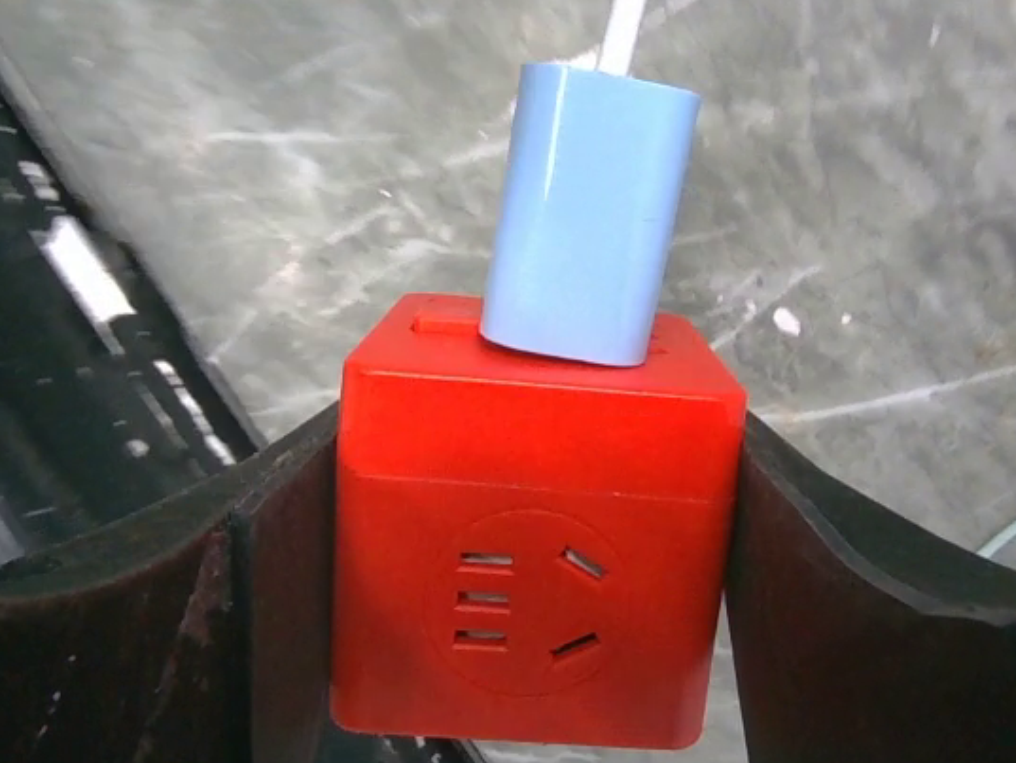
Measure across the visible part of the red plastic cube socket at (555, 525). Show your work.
Real size ≈ 5.7 cm
Edges: (338, 508), (726, 540)
Size in the image = √((726 - 338)² + (540 - 508)²) = 389 px
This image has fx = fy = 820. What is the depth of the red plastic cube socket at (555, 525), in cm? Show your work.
Distance = focal length · real size / size in the image = 820 · 5.7 / 389 = 12.0 cm
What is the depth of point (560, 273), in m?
0.121
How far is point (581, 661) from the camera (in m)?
0.122
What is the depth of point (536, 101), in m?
0.117
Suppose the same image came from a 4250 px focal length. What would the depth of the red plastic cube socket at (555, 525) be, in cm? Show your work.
Distance = focal length · real size / size in the image = 4250 · 5.7 / 389 = 62.3 cm
